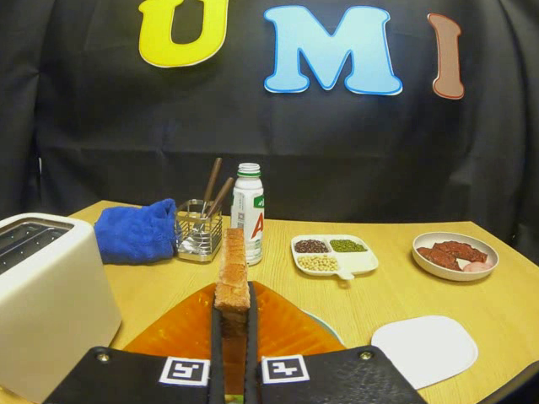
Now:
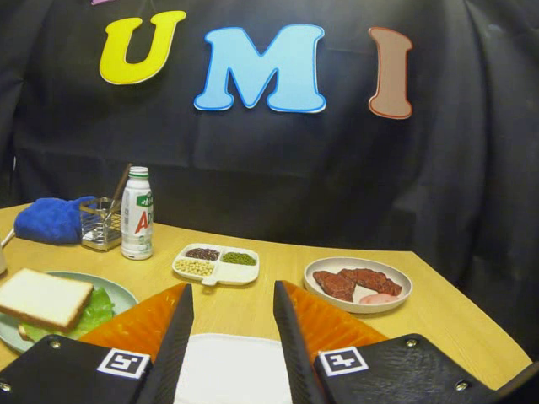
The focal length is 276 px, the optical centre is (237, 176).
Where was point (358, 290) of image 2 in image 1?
[458, 261]
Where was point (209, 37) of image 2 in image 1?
[269, 15]
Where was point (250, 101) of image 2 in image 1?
[327, 83]
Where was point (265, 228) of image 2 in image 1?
[346, 210]
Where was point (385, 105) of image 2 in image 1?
[445, 86]
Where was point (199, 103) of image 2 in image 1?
[270, 85]
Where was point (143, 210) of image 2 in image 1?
[260, 212]
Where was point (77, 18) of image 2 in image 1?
[97, 0]
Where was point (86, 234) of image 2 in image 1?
[180, 246]
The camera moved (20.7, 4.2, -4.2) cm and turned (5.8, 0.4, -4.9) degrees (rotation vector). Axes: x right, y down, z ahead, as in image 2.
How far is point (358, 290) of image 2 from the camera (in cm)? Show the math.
Same point in image 1: (458, 261)
Lens distortion: too large to triangulate
Estimated depth ≈ 41.9 cm
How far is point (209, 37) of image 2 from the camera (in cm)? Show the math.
Same point in image 1: (269, 15)
Lens distortion: too large to triangulate
Estimated depth ≈ 72.2 cm
